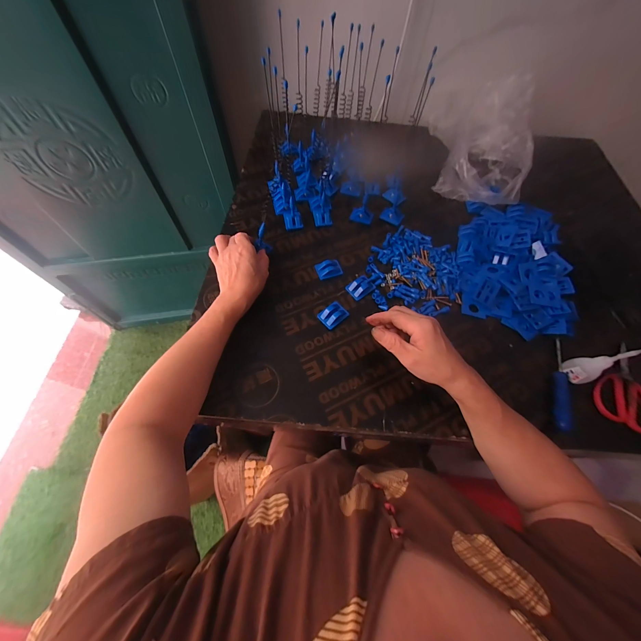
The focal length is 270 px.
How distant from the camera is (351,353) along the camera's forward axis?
0.42 m

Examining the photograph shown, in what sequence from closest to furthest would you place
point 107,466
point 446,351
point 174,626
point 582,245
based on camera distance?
point 174,626
point 107,466
point 446,351
point 582,245

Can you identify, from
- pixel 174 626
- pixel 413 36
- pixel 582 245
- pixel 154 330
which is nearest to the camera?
pixel 174 626

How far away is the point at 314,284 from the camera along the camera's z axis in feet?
1.56

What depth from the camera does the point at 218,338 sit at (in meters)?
0.37

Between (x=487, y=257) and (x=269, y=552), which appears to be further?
(x=487, y=257)

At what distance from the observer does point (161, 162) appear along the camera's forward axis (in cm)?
69.9

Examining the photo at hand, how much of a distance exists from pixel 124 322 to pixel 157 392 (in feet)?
3.90

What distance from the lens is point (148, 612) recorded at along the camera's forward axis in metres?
0.15

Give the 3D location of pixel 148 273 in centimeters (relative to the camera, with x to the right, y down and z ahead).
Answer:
(-65.9, -18.1, 103.7)

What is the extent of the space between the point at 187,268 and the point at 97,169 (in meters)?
0.42

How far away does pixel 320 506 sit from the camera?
243mm

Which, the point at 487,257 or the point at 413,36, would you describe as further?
the point at 413,36

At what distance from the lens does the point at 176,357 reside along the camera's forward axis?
1.067 ft

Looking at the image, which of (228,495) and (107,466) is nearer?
(107,466)

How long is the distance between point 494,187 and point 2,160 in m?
1.14

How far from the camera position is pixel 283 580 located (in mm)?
178

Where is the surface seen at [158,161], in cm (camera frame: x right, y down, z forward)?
(-41.9, -40.9, 69.6)

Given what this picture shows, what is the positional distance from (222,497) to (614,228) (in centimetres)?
104.0

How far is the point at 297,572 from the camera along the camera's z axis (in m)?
0.18

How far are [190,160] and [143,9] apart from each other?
0.27 metres

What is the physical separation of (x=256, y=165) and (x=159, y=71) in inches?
9.83

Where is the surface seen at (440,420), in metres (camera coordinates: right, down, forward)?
(0.168, 0.140, 0.379)
